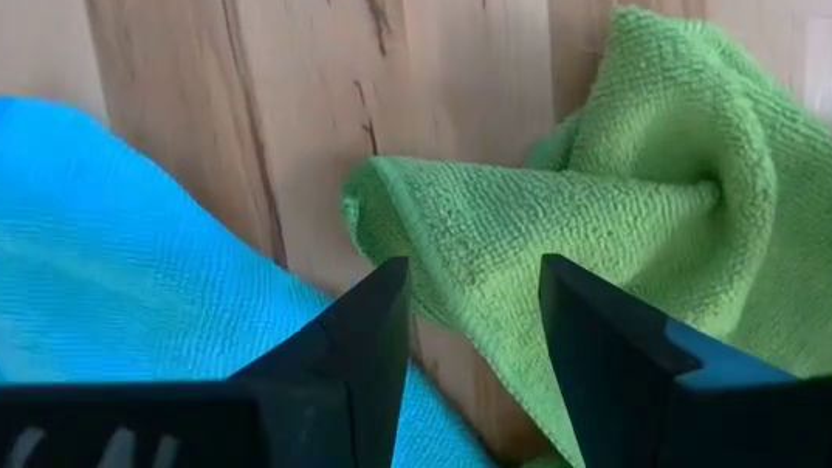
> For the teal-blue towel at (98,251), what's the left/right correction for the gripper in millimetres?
Left 97 mm.
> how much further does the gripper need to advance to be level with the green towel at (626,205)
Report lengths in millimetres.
27 mm.
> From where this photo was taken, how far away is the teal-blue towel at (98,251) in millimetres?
129 mm.
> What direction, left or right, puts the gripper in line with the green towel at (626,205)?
Right.
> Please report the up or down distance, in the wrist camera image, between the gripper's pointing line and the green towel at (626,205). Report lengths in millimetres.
Up 6 mm.
